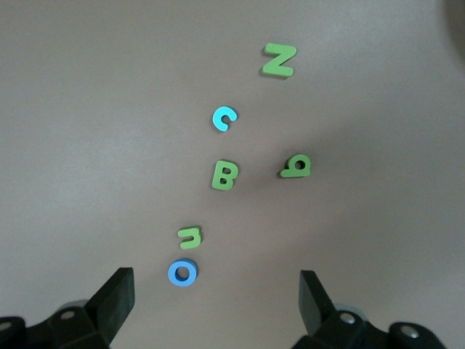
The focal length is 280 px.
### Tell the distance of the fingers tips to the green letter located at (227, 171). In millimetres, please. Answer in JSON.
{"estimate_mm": 165}

